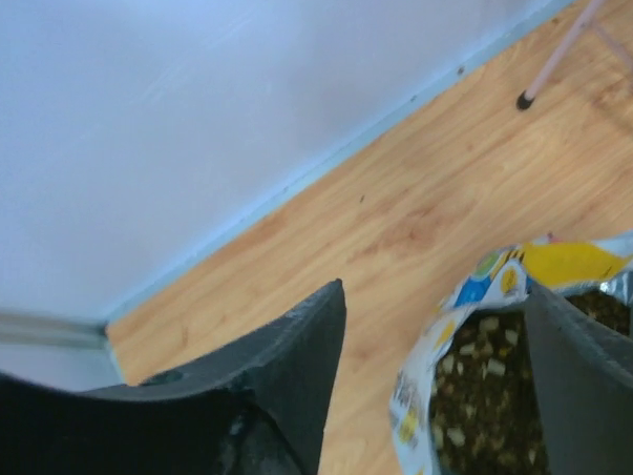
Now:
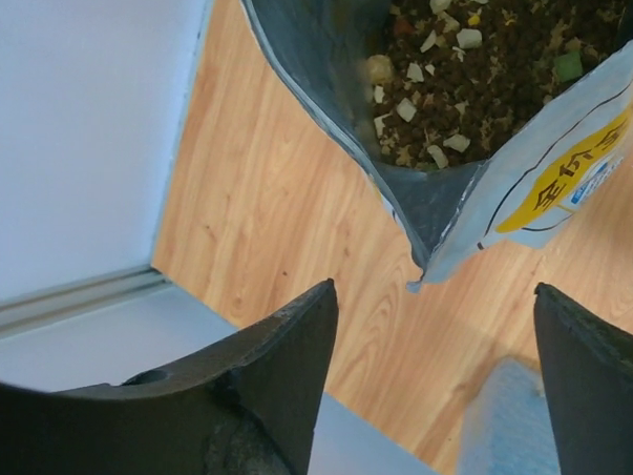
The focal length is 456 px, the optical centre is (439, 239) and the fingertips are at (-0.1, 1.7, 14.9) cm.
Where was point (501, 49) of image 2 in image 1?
[512, 388]
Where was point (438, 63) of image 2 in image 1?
[467, 367]
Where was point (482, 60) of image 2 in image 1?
[498, 388]
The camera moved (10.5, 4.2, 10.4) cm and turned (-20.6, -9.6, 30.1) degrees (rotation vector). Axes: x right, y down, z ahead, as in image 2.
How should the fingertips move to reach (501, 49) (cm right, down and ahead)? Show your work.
Same point in image 1: (512, 388)
Lens distortion: small
With the camera's turn undone = (512, 388) rotated by (20.6, 9.6, -30.1) degrees = (611, 152)
Parallax in x = 611 − 501 = 110 px
Pixels from centre = 611 − 439 = 172 px
Depth = (focal length × move right − pixels from centre × move ahead) / parallax = (456 × 10.5 − 172 × 10.4) / 110 = (4788 − 1788.8) / 110 = 2999.2 / 110 = 27.3 cm
Right of the camera = (x − centre x) × depth / focal length = (501 − 439) × 27.3 / 456 = 3.7 cm
Down from the camera = (y − centre y) × depth / focal length = (49 − 239) × 27.3 / 456 = -11.4 cm
From the fingertips = (right, down, depth) − fingertips = (3.7, -11.4, 27.3) − (-0.1, 1.7, 14.9) = (3.8, -13.1, 12.4) cm
Between the fingers? no
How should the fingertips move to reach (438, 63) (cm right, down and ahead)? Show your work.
Same point in image 1: (467, 367)
Lens distortion: small
With the camera's turn undone = (467, 367) rotated by (20.6, 9.6, -30.1) degrees = (560, 157)
Parallax in x = 560 − 438 = 122 px
Pixels from centre = 560 − 439 = 121 px
Depth = (focal length × move right − pixels from centre × move ahead) / parallax = (456 × 10.5 − 121 × 10.4) / 122 = (4788 − 1258.4) / 122 = 3529.6 / 122 = 28.9 cm
Right of the camera = (x − centre x) × depth / focal length = (438 − 439) × 28.9 / 456 = -0.1 cm
Down from the camera = (y − centre y) × depth / focal length = (63 − 239) × 28.9 / 456 = -11.2 cm
From the fingertips = (right, down, depth) − fingertips = (-0.1, -11.2, 28.9) − (-0.1, 1.7, 14.9) = (0.0, -12.9, 14.0) cm
Between the fingers? no
